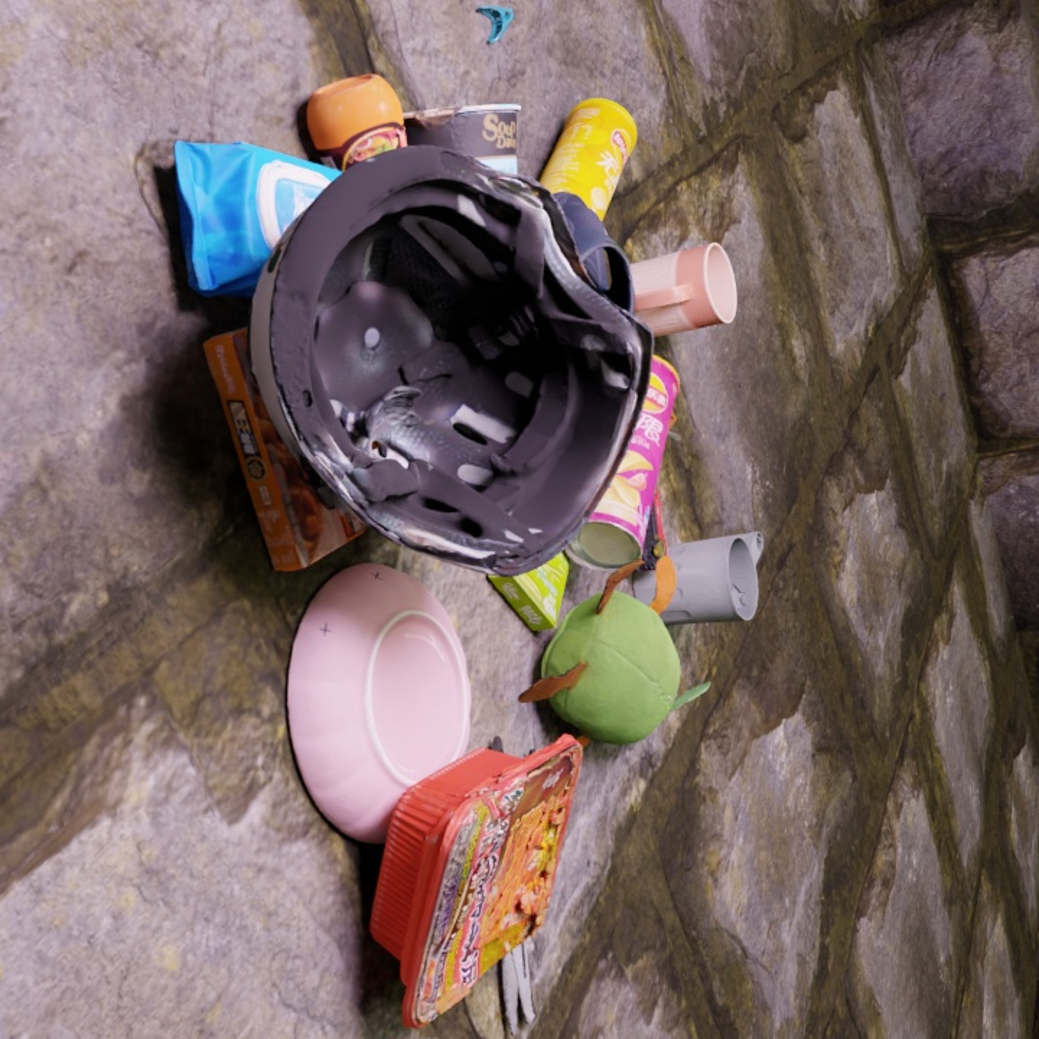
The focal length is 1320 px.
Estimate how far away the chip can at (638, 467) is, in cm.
118.3
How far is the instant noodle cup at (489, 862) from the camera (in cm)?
89.8
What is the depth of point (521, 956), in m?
1.035
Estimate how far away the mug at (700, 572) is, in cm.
134.0
